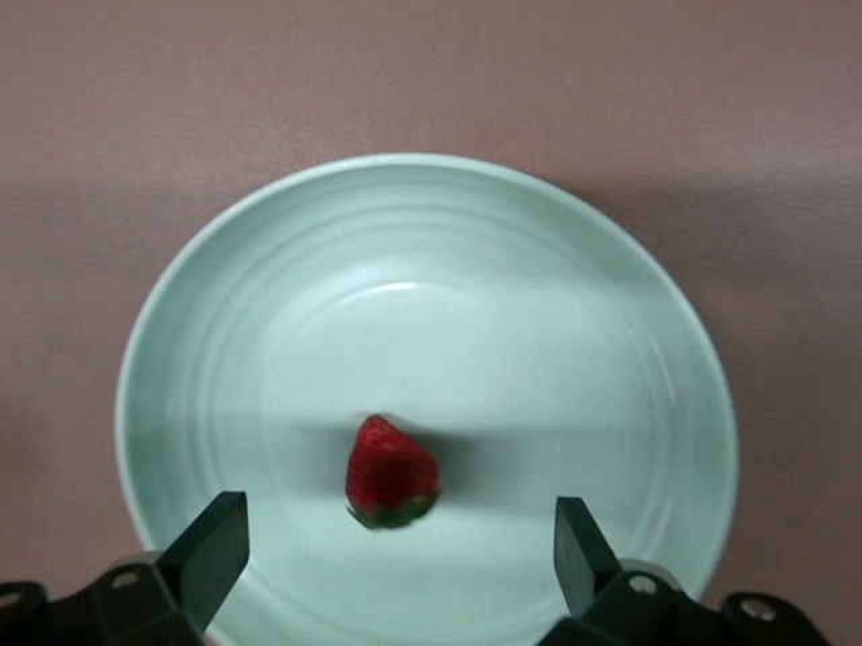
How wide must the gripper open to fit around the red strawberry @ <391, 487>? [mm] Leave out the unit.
30
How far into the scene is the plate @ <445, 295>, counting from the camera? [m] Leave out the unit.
0.175
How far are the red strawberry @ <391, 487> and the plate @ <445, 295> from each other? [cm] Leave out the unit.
6.5
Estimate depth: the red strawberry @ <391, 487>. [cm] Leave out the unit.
16.8
